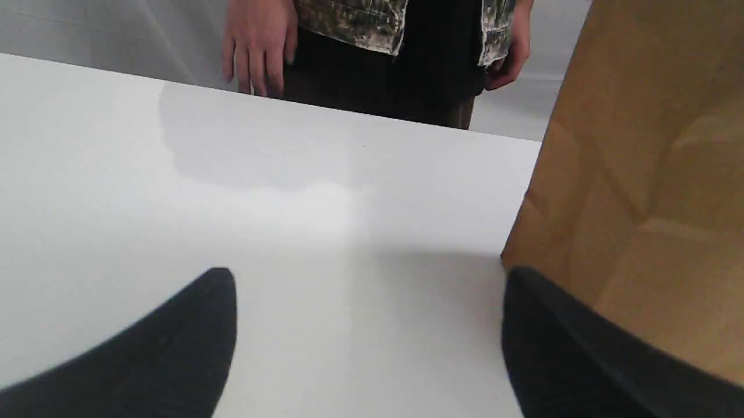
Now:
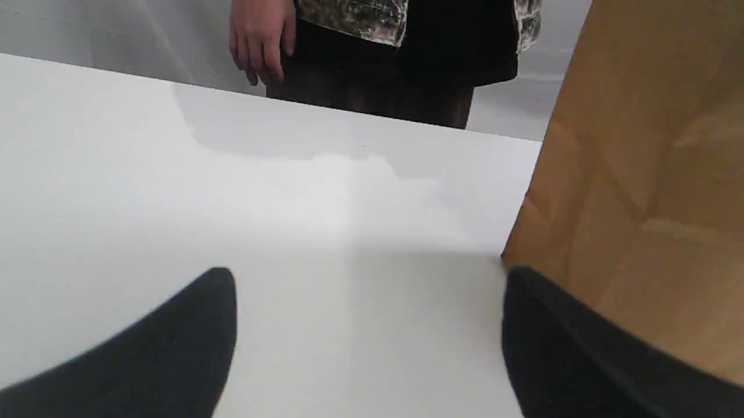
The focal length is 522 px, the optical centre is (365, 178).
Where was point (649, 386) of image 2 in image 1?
on the gripper
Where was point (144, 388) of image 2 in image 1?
on the gripper
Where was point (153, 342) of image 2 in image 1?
on the gripper
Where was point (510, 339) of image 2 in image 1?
on the gripper
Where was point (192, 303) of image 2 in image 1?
on the gripper
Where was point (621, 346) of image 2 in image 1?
on the gripper
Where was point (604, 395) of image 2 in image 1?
on the gripper
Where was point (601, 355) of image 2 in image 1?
on the gripper
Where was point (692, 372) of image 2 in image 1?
on the gripper
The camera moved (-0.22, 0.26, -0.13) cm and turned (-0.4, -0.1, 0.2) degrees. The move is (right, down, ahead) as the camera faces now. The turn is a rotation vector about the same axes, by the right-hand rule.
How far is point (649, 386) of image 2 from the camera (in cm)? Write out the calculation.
Match in image 1: it moves with the camera, so can't triangulate
Depth ≈ 7.0 cm
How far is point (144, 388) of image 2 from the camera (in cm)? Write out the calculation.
Match in image 1: it moves with the camera, so can't triangulate
Depth ≈ 7.4 cm
